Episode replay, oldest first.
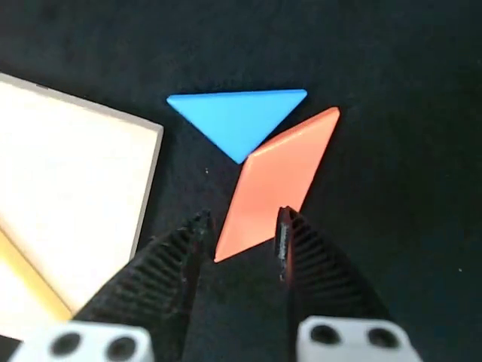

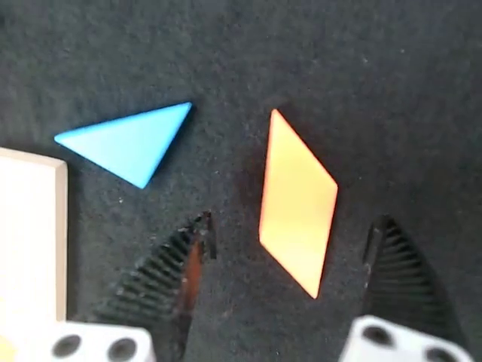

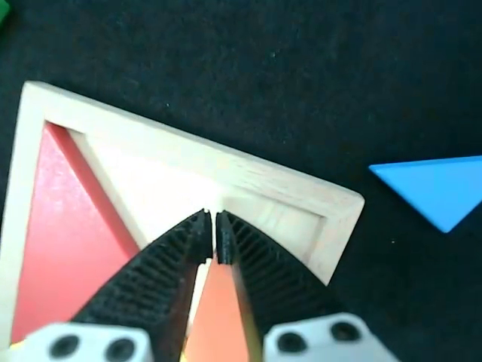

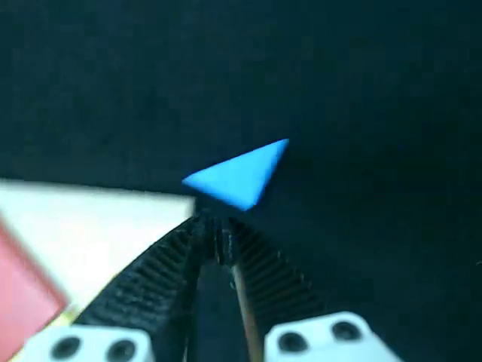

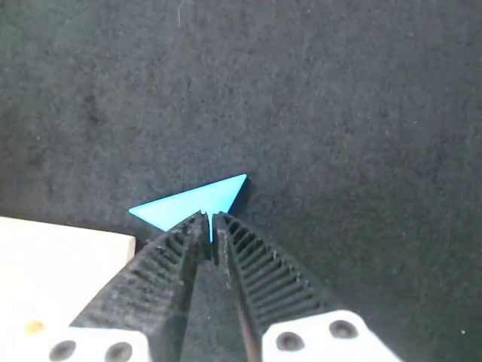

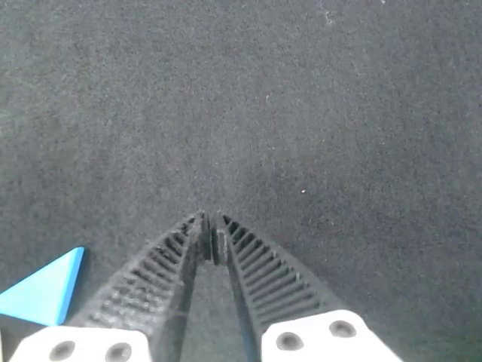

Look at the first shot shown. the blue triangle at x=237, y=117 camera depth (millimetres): 120
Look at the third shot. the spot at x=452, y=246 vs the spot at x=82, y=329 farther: spot at x=452, y=246
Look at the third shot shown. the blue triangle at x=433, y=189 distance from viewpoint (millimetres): 115
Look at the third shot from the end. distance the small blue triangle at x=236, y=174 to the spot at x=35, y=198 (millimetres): 107
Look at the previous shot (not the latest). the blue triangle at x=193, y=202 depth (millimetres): 135
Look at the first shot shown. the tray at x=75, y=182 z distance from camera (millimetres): 138
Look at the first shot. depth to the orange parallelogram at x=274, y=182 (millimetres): 131
